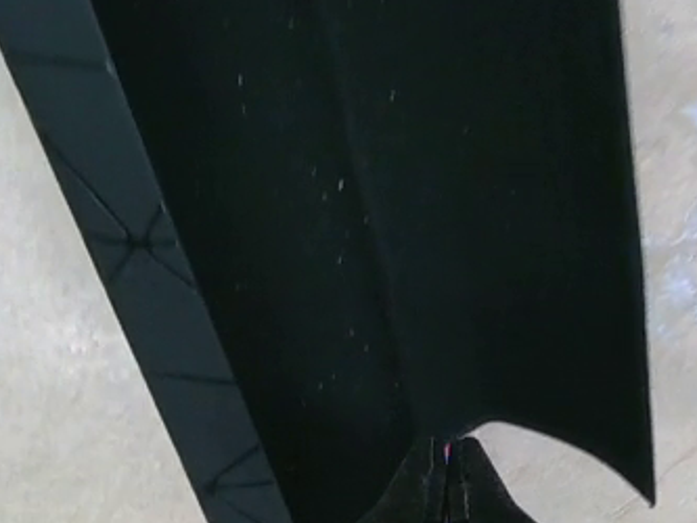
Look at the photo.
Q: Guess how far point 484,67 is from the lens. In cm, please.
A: I'd say 17.1 cm.
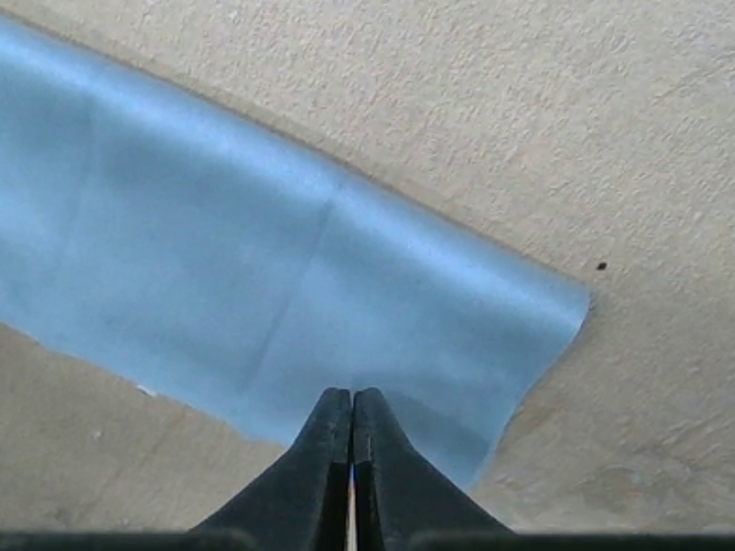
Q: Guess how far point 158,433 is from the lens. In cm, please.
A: I'd say 17.3 cm.
